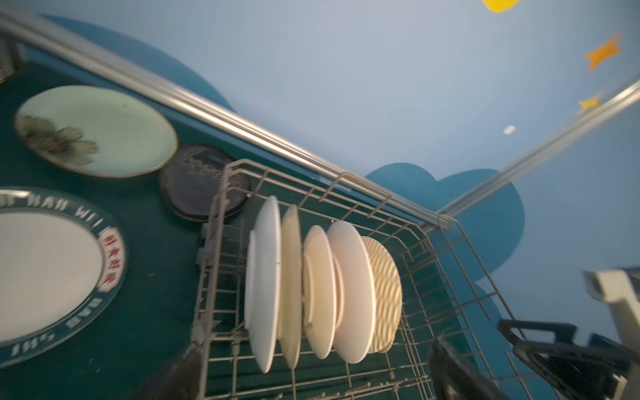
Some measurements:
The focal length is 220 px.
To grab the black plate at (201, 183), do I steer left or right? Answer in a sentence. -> Relative to my fingers, the black plate at (201, 183) is on my left.
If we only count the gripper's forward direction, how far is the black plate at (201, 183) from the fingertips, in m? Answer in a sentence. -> Along the gripper's pointing direction, the black plate at (201, 183) lies ahead of the fingertips by 0.358 m.
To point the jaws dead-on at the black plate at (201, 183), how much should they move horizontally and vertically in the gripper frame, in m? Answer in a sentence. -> Aligning the claw with the black plate at (201, 183) in the tool frame takes 0.216 m left and 0.044 m down.
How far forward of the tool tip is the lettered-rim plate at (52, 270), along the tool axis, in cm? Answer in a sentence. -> Looking down the gripper's axis, the fingertips are behind the lettered-rim plate at (52, 270) by 16.4 cm.
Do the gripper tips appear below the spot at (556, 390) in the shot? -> No.
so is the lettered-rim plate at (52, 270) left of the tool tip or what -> Yes.
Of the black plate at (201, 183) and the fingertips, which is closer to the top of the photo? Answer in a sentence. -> The black plate at (201, 183) is nearer the top of the photo than the fingertips.
